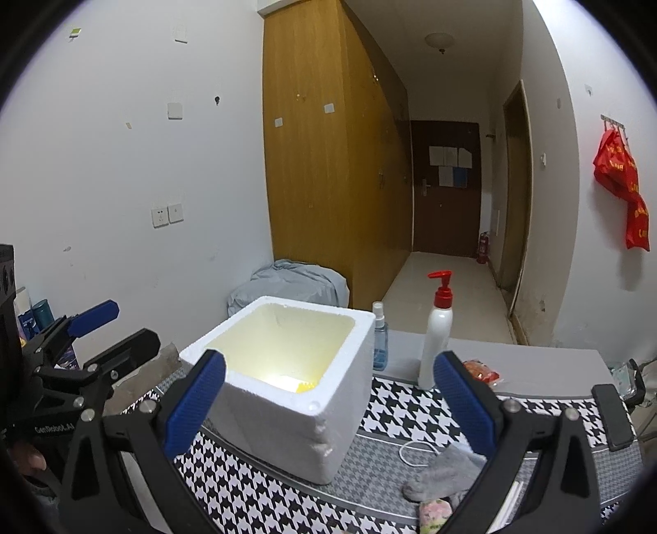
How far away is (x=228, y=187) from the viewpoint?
128.5 cm

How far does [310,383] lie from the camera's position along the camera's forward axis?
14.39 inches

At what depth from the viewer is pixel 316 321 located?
1.109 ft

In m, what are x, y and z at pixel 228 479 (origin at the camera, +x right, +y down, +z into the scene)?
(-0.130, 0.260, 0.231)

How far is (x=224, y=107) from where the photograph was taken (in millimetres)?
1102

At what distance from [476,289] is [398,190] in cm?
137.3

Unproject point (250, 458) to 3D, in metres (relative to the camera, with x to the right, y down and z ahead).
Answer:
(-0.107, 0.244, 0.267)

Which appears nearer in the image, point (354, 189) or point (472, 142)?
point (354, 189)

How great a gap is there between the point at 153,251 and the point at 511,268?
304.8 cm

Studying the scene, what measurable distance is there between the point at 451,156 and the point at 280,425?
3846mm

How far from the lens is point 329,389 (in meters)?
0.197

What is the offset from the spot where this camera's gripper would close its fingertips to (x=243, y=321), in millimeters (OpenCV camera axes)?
(-116, 19, 191)

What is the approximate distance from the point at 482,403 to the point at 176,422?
10.2 cm

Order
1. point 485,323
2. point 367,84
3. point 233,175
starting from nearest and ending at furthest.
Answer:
point 233,175, point 367,84, point 485,323

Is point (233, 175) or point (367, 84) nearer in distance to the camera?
point (233, 175)

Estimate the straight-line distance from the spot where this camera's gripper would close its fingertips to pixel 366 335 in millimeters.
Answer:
151

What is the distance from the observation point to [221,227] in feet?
4.249

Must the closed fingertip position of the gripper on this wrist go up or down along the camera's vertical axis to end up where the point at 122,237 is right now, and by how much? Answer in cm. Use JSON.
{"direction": "up", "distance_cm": 21.3}

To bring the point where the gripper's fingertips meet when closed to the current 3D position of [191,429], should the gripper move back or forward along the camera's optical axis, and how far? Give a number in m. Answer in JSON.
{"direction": "back", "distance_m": 0.061}

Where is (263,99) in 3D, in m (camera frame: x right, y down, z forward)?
(-0.447, -1.223, 1.344)

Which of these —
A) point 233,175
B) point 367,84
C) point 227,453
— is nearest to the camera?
point 227,453

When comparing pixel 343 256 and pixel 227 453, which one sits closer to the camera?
pixel 227 453

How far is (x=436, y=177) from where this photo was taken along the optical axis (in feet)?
10.581

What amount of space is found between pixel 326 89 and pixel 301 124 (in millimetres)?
273

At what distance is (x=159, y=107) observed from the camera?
2.503 ft

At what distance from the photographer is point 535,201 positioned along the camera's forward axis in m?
1.319

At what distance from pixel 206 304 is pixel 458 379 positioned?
1.385 meters
